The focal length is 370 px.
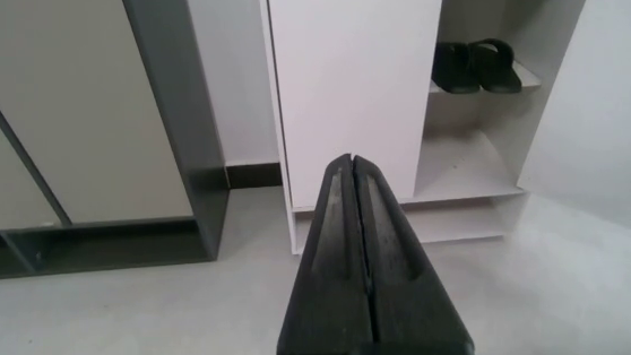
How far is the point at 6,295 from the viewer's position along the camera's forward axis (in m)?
0.69

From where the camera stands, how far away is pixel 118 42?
47.1 cm

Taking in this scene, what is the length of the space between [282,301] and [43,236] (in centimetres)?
47.0

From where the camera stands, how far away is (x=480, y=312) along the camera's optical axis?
24.30 inches

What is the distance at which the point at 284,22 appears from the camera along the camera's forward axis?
469mm

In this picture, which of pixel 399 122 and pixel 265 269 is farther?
pixel 265 269

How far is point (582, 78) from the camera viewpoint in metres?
0.52

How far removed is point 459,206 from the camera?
75.2 cm

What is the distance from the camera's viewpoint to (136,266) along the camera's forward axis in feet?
2.35

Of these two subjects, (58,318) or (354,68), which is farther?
(58,318)

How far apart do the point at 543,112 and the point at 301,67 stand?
386 mm

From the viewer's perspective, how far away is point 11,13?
1.460 ft

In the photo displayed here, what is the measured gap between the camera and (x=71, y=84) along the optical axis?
497 millimetres

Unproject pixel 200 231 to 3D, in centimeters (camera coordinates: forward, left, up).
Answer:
(66.8, 20.7, -9.7)

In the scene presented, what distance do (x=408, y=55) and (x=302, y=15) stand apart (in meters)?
0.15

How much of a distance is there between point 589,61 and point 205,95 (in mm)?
648

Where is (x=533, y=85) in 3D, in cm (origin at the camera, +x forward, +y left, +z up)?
(58.6, -35.0, 14.8)

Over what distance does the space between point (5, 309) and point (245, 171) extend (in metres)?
0.51

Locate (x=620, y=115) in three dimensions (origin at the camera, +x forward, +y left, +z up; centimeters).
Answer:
(50.4, -42.5, 8.6)

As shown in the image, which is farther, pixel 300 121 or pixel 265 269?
pixel 265 269

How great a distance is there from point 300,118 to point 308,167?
90 millimetres
